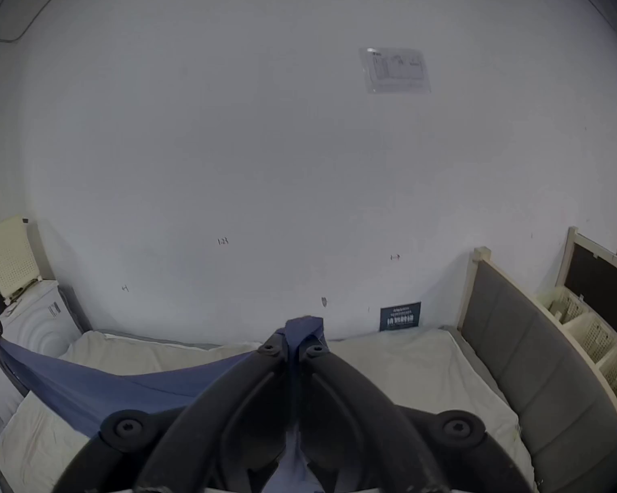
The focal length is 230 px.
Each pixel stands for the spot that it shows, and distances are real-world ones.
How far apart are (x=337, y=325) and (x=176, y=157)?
2.942 feet

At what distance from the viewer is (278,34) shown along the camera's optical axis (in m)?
0.523

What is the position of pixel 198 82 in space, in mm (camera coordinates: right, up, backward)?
(-362, 551, -583)

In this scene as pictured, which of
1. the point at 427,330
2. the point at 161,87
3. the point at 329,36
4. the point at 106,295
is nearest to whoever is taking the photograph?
the point at 329,36

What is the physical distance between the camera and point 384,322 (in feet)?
2.925

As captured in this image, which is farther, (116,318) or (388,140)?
(116,318)

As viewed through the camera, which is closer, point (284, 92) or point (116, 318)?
point (284, 92)

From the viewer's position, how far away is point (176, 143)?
0.663 metres

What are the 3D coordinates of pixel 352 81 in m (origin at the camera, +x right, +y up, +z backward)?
(0.146, 0.508, -0.586)

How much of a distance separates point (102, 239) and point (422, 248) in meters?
1.410

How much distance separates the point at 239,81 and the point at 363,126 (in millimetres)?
423

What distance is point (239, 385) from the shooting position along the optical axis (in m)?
0.067

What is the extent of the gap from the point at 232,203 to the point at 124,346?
928 millimetres

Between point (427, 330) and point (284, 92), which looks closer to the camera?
point (284, 92)

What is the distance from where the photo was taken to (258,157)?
0.683 m

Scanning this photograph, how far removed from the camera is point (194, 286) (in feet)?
2.844

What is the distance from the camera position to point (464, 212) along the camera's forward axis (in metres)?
0.726

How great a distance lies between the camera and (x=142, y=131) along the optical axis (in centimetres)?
63.9

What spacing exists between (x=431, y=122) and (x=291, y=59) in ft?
1.630

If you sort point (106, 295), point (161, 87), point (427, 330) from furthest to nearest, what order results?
point (106, 295)
point (427, 330)
point (161, 87)

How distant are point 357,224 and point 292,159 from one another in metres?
0.301

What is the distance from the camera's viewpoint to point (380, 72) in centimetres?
56.9

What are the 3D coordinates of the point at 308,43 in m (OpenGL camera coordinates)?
(0.012, 0.640, -0.536)
